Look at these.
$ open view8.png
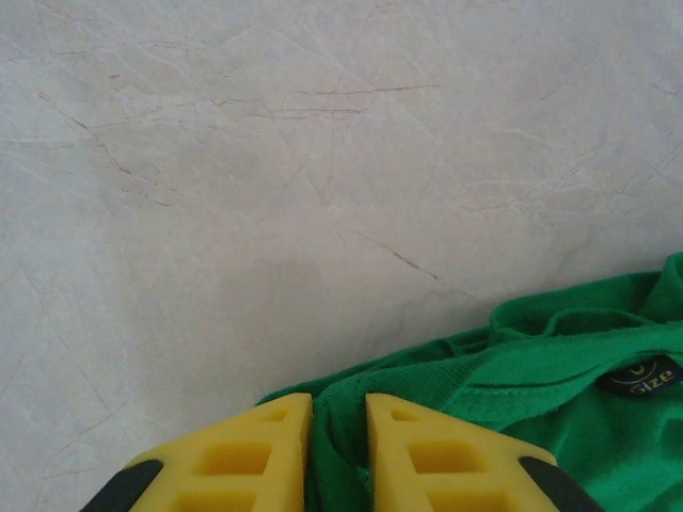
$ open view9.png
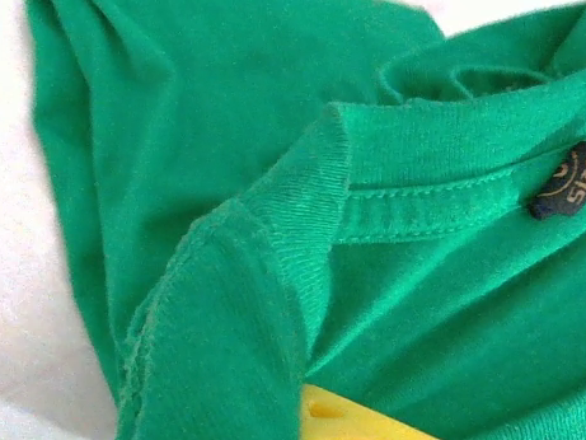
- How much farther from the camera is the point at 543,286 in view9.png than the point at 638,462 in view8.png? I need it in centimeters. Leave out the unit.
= 2.3
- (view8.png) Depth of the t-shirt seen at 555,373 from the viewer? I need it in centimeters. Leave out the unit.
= 10.2
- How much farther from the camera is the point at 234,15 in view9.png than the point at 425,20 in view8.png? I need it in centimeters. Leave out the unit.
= 6.6
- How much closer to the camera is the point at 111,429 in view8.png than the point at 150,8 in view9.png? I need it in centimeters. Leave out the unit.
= 7.0
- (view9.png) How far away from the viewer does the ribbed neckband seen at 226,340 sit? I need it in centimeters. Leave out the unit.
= 6.1
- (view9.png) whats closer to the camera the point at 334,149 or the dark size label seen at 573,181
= point at 334,149
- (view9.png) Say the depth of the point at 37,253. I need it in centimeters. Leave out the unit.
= 14.9
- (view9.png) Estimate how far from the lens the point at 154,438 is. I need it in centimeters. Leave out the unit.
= 5.4
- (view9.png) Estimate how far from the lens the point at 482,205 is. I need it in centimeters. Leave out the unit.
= 10.5
